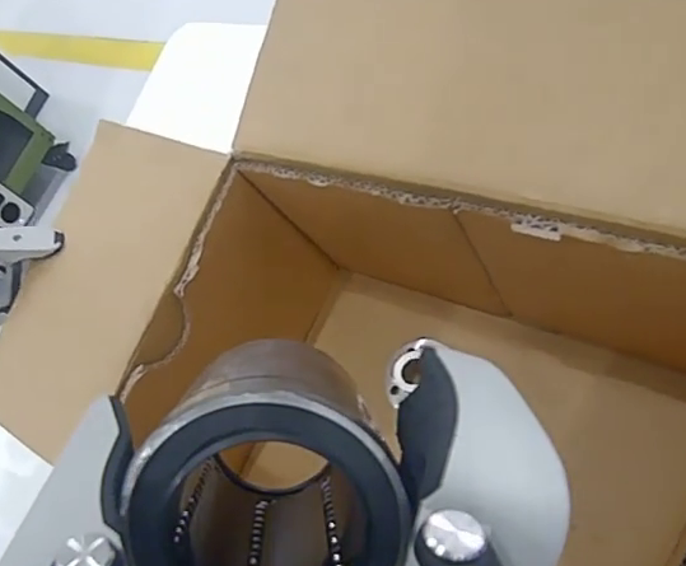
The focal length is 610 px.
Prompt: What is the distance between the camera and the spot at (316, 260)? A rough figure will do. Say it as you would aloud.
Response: forty-seven centimetres

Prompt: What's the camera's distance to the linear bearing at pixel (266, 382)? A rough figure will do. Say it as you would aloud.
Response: ten centimetres

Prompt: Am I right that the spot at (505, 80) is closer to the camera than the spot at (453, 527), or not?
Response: no

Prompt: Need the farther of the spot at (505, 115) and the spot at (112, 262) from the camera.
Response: the spot at (112, 262)

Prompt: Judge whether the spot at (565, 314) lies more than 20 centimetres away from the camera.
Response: yes

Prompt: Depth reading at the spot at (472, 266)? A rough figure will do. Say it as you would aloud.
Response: thirty-seven centimetres

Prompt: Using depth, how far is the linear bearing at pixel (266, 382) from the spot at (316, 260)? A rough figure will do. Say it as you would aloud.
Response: thirty-seven centimetres

